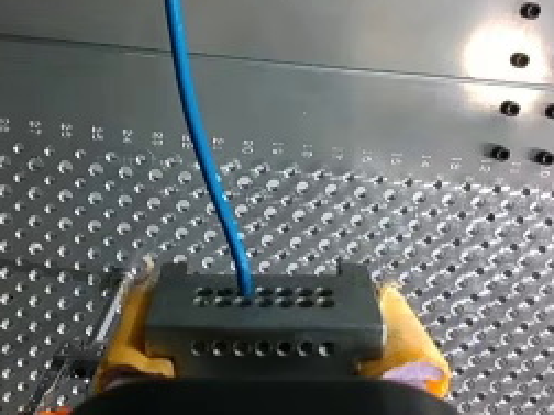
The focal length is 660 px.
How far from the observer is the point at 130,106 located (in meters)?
0.428

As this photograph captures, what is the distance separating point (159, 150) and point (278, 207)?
89mm

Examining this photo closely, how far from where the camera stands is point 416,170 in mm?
449

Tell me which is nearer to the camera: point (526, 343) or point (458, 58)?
point (458, 58)

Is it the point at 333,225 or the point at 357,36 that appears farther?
the point at 333,225

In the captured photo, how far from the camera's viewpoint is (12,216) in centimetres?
44.7

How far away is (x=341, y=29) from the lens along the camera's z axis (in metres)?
0.420

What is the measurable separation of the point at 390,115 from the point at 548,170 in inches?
4.51

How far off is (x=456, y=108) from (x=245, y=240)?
16.5 cm

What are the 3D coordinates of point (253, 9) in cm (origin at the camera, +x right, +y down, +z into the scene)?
(-1.4, -12.3, 41.4)

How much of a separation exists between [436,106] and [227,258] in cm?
17.3

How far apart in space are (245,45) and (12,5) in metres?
0.145

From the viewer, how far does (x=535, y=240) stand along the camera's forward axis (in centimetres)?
46.8

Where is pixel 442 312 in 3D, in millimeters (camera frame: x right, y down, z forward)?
(120, 76, 482)

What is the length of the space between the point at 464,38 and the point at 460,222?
0.123 m

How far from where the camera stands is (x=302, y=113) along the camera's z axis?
43.4 cm

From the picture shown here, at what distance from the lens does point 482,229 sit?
464 mm

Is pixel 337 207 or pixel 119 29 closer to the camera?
pixel 119 29

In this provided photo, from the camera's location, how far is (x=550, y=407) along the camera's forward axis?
50.9 cm

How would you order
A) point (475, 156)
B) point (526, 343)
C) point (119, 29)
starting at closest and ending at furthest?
1. point (119, 29)
2. point (475, 156)
3. point (526, 343)

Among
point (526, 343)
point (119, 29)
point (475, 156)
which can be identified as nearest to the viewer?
point (119, 29)

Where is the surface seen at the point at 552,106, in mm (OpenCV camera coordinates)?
(178, -65, 437)

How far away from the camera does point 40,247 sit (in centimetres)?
45.8
